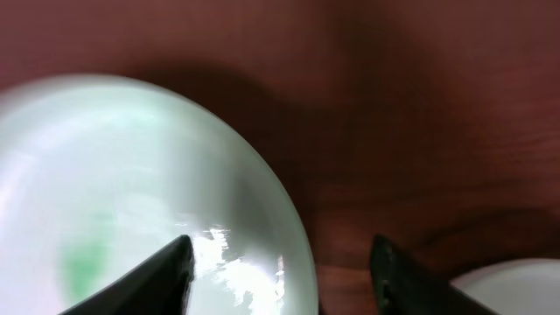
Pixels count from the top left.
What is the forward (approach-axis) distance from the jaw tips to the plate at (131, 175)? Roughly is fine. Reply in plain English.
Along where the gripper points, the separation between its tips and the plate at (131, 175) is 0.06 metres.
how far should the hand go to the side and up or down to be in front of the plate at (131, 175)
Roughly is fine. Reply in plain English.
You point straight at the plate at (131, 175) after moving 0.08 metres to the left and 0.00 metres up.
